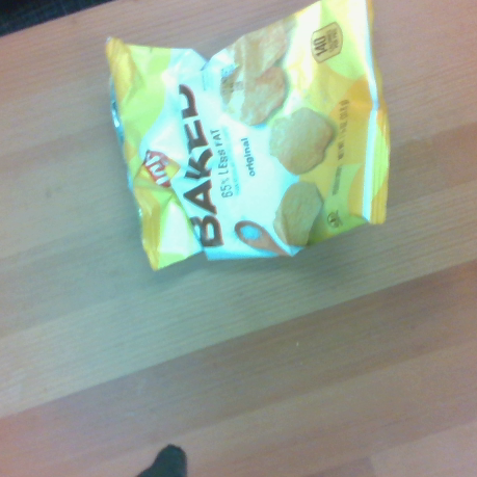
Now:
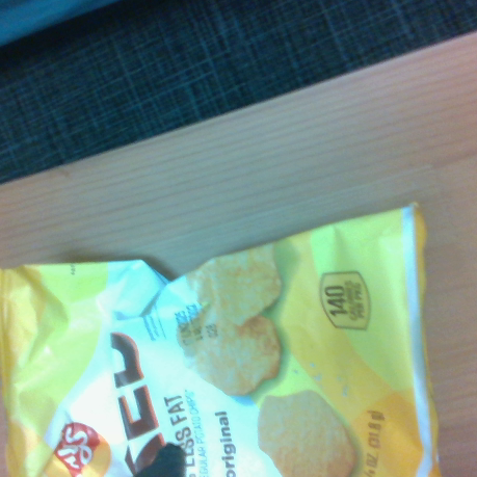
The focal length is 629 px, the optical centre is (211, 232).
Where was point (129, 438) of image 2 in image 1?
[192, 148]
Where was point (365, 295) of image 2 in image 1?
[339, 33]
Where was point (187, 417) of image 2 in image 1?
[223, 143]
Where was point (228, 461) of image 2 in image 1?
[250, 167]
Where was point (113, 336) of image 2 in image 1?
[180, 86]
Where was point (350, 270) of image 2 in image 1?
[330, 23]
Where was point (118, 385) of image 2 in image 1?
[184, 117]
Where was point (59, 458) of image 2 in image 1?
[146, 168]
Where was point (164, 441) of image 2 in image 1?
[212, 153]
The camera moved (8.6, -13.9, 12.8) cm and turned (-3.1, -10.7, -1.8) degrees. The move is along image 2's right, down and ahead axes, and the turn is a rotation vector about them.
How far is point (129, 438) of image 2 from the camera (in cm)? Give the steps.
Match in image 1: (192, 148)
Lens distortion: small
Corrected for the turn = (192, 148) rotated by (3.1, 10.7, 1.8) degrees = (314, 113)
Disparity in y = 113 - 438 = -325 px
Pixels from centre = 113 - 232 = -119 px
Depth = (focal length * move down - pixels from centre * move ahead) / disparity = (629 * (-13.9) - (-119) * 12.8) / (-325) = (-8743.1 - (-1523.2)) / (-325) = -7219.9 / (-325) = 22.2 cm
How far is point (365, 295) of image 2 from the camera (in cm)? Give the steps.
Match in image 1: (339, 33)
Lens distortion: small
Corrected for the turn = (339, 33) rotated by (3.1, 10.7, 1.8) degrees = (479, -12)
Disparity in y = -12 - 295 = -307 px
Pixels from centre = -12 - 232 = -244 px
Depth = (focal length * move down - pixels from centre * move ahead) / disparity = (629 * (-13.9) - (-244) * 12.8) / (-307) = (-8743.1 - (-3123.2)) / (-307) = -5619.9 / (-307) = 18.3 cm
